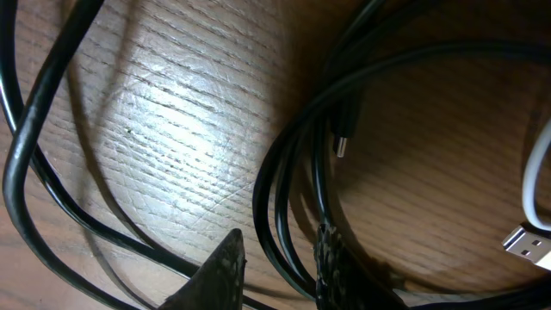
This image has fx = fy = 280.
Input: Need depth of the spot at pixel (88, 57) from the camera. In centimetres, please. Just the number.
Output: 8.7
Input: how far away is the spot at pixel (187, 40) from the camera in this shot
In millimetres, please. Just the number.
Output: 83
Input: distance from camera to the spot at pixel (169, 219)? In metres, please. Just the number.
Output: 0.118
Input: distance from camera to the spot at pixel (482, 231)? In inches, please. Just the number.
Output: 4.5
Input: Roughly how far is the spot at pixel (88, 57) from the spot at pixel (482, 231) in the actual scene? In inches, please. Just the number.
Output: 6.3
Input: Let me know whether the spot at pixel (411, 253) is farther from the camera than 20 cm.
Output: no
